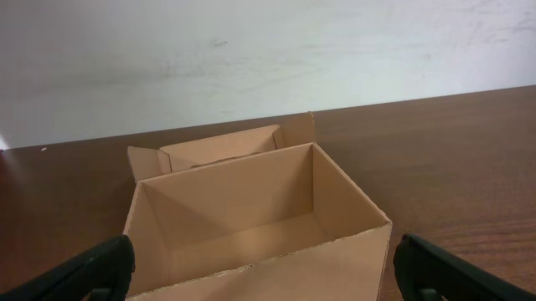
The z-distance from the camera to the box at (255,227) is 13.2 in.
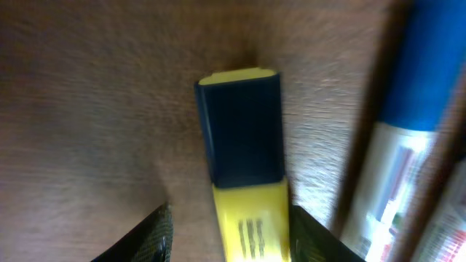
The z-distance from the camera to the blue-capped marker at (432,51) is 2.5 in.
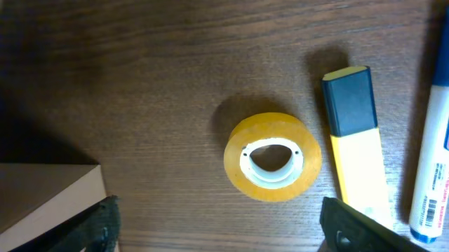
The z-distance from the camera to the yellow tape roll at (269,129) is 5.1 in.
